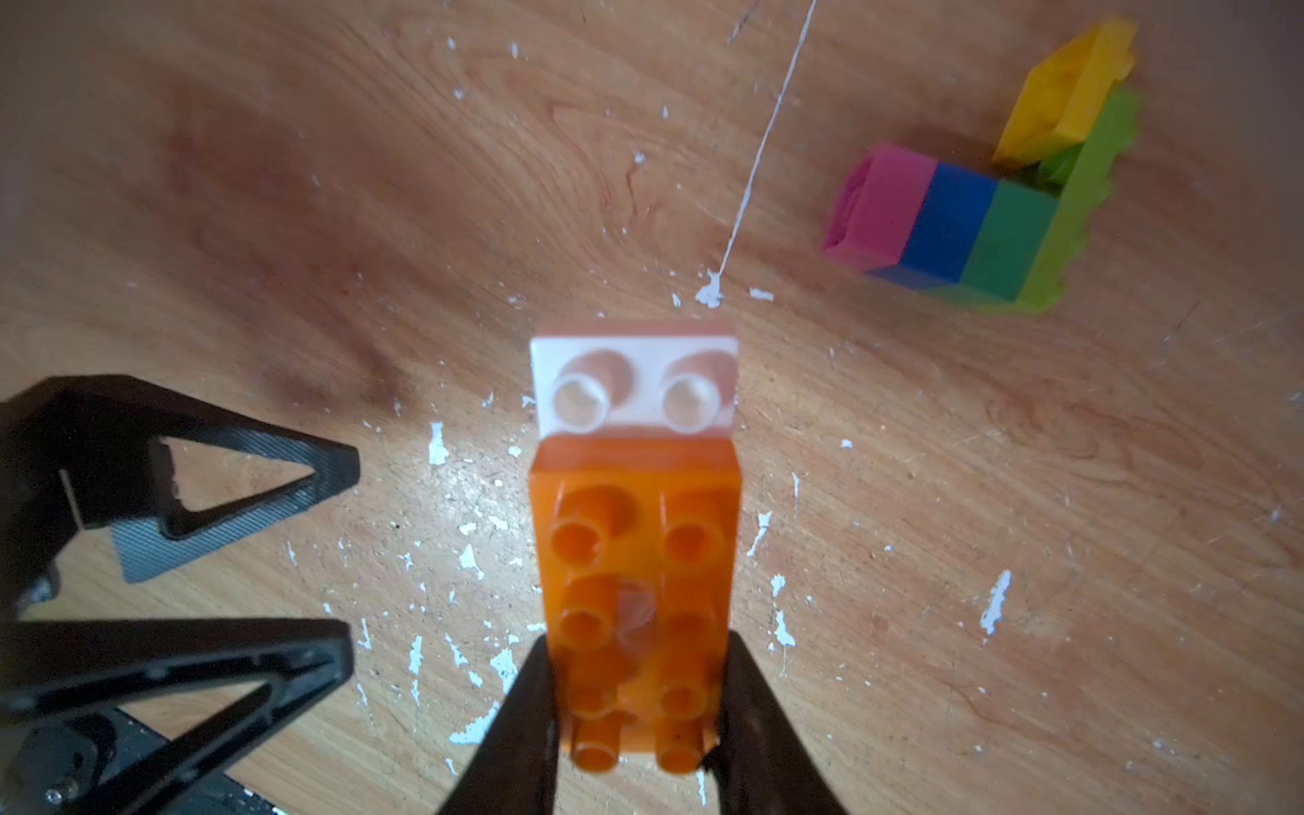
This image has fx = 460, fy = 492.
Query: Tell me the actual length of the orange studded plastic brick at <636, 502>. In centimetres, please. Round it. Use a full sentence.
Result: The estimated length of the orange studded plastic brick at <636, 502> is 6 cm.
Query: Is the breadth of the orange studded plastic brick at <636, 502> smaller than 2 cm? Return a boolean.
Result: False
